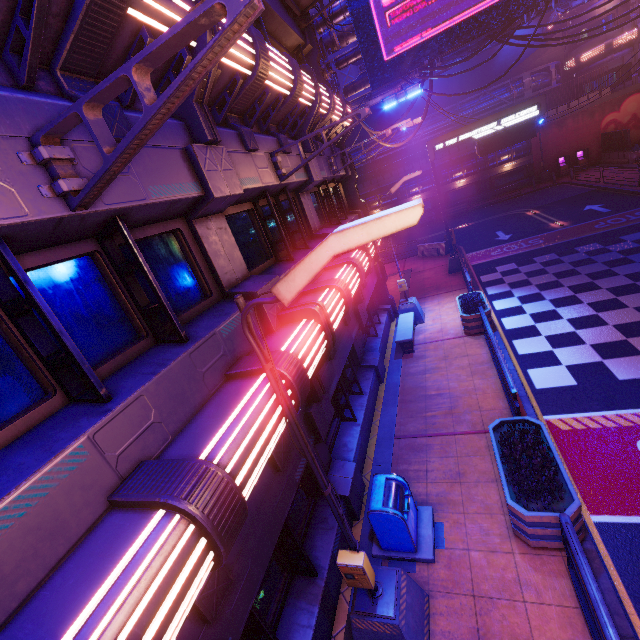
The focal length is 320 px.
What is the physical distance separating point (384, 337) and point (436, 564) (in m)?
8.64

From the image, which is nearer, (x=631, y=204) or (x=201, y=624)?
(x=201, y=624)

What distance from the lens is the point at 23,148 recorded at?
266 centimetres

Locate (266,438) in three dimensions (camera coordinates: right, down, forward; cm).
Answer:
(-57, 127, 344)

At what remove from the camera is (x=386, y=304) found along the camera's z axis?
51.6ft

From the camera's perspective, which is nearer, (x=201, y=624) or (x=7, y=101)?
(x=7, y=101)

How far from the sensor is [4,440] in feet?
8.47

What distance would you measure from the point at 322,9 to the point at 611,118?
3619 cm

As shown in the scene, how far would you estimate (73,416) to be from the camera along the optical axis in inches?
112

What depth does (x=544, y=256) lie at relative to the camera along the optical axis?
16844 mm

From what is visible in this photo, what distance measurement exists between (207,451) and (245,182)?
4.70m

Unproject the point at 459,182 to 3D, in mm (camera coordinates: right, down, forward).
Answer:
(16225, -15992, 37219)

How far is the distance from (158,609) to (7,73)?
14.6ft

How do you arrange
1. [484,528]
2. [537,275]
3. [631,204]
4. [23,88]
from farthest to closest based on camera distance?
[631,204]
[537,275]
[484,528]
[23,88]

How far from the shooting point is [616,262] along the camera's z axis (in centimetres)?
1359

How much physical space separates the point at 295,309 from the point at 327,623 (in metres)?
5.18

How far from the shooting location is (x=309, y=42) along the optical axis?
38.8 feet

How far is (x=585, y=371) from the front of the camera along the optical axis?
8758 mm

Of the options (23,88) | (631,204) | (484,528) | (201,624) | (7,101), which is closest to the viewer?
(7,101)

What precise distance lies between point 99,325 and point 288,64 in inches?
259

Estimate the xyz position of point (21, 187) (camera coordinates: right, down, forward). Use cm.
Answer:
(-242, -107, 259)

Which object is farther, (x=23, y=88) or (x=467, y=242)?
(x=467, y=242)

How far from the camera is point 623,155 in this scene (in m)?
28.8
